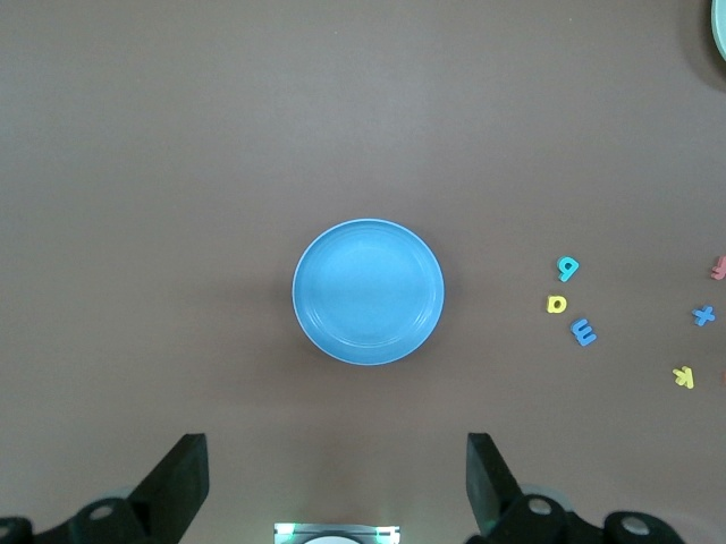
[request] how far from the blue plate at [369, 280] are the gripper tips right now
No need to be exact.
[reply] 43 cm.
